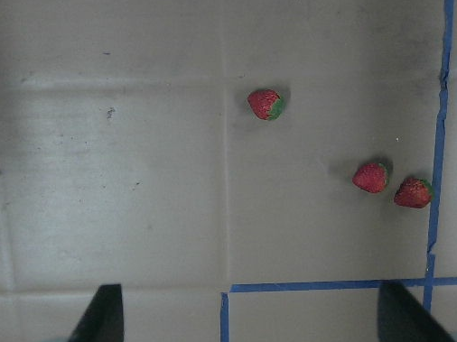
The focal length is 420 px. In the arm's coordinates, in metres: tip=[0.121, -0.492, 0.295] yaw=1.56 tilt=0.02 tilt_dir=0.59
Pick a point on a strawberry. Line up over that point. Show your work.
Strawberry: pixel (415, 193)
Spot straight below the gripper: (226, 162)
Gap right in the picture ≈ 0.201 m
Gap up in the picture ≈ -0.036 m
Picture right, in the arm's axes = (cos(yaw), sin(yaw)) = (cos(1.56), sin(1.56)) = (0.011, 1.000)
Picture up, in the arm's axes = (-sin(yaw), cos(yaw)) = (-1.000, 0.011)
Move = gap right × picture right + gap up × picture up = 0.201 × (0.011, 1.000) + (-0.036) × (-1.000, 0.011) = (0.038, 0.201) m
New position = tip + move = (0.121, -0.492) + (0.038, 0.201) = (0.159, -0.291) m
Length of the move = √(0.038² + 0.201²) = 0.205 m
Lined up to begin with (within 0.02 m)? 0.205 ≥ 0.02, so no
